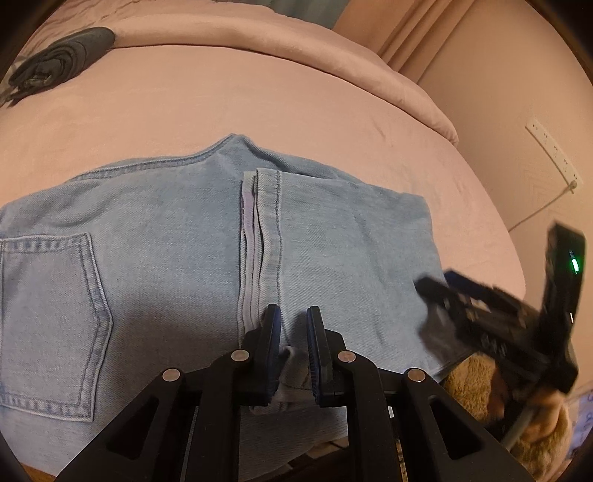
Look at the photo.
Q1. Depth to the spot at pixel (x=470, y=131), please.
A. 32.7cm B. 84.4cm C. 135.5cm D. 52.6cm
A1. B

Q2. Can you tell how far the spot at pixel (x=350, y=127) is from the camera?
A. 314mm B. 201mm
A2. A

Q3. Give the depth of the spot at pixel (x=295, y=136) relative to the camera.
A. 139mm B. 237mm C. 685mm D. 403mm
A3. B

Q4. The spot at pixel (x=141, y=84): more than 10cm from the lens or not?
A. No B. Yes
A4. B

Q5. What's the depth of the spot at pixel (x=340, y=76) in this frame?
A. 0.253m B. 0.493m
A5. B

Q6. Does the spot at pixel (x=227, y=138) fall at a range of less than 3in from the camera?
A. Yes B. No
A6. B

